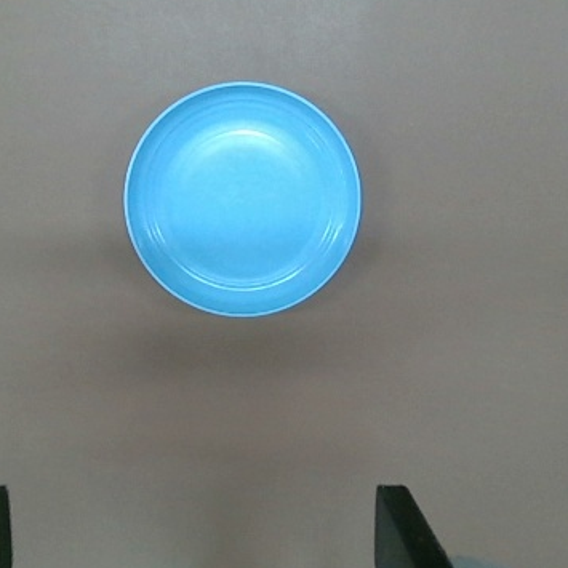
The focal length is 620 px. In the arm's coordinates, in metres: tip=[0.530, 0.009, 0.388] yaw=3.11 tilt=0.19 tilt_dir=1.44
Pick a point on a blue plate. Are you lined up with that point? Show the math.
Blue plate: at (240, 178)
Where the gripper would land: (229, 215)
Gap right in the picture ≈ 0.011 m
Gap up in the picture ≈ 0.031 m
Picture right, in the arm's axes = (cos(yaw), sin(yaw)) = (cos(3.11), sin(3.11)) = (-1.000, 0.032)
Picture up, in the arm's axes = (-sin(yaw), cos(yaw)) = (-0.032, -1.000)
Move = gap right × picture right + gap up × picture up = 0.011 × (-1.000, 0.032) + 0.031 × (-0.032, -1.000) = (-0.012, -0.031) m
Goal = tip + move = (0.530, 0.009) + (-0.012, -0.031) = (0.518, -0.022) m
Distance to move = √((-0.012)² + (-0.031)²) = 0.033 m
Lined up (within 0.02 m)? 0.033 ≥ 0.02, so no
